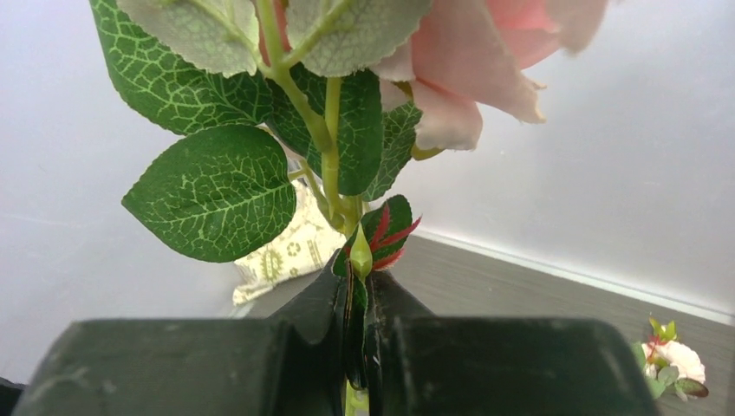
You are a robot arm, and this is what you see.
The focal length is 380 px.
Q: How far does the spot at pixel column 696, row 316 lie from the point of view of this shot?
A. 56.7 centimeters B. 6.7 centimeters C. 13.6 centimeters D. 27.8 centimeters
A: A.
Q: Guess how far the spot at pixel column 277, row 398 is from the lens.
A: 3.3 centimeters
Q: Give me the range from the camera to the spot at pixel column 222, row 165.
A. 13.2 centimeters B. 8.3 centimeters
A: B.
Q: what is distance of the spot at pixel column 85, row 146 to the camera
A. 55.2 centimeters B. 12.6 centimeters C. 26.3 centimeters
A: A.
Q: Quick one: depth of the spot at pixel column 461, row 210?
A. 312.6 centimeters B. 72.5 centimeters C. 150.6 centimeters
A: B.
